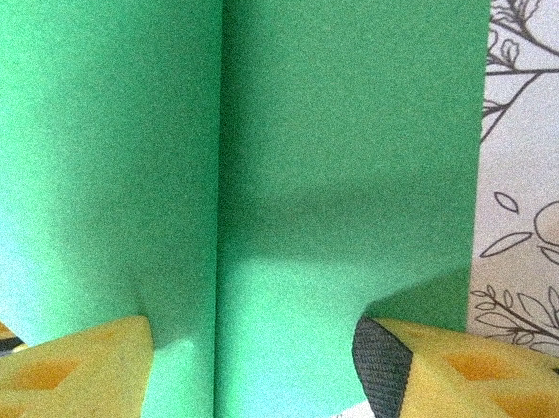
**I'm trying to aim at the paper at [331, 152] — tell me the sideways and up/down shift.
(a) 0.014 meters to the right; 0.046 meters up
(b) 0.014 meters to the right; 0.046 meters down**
(a) 0.014 meters to the right; 0.046 meters up

